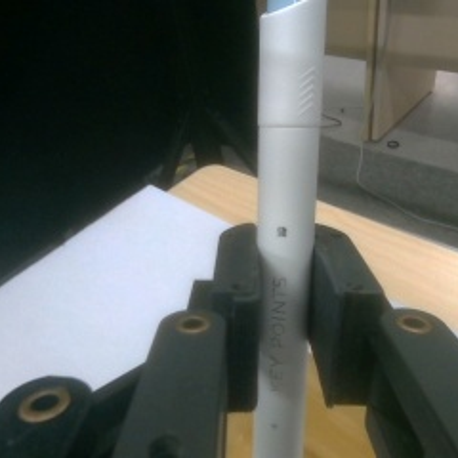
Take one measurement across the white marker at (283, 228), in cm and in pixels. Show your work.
Actual size ~ 1.2 cm
Edges: (259, 228), (314, 229)
Size in pixels = sqrt((314 - 259)**2 + (229 - 228)**2) = 55 px
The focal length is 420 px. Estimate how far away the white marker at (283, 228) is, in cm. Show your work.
Distance from the camera = focal length * actual size / size in pixels = 420 * 1.2 / 55 = 9.2 cm
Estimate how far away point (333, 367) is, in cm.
7.7
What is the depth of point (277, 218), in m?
0.087
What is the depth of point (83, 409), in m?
0.055
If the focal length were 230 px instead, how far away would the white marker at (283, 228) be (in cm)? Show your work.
Distance from the camera = focal length * actual size / size in pixels = 230 * 1.2 / 55 = 5.0 cm
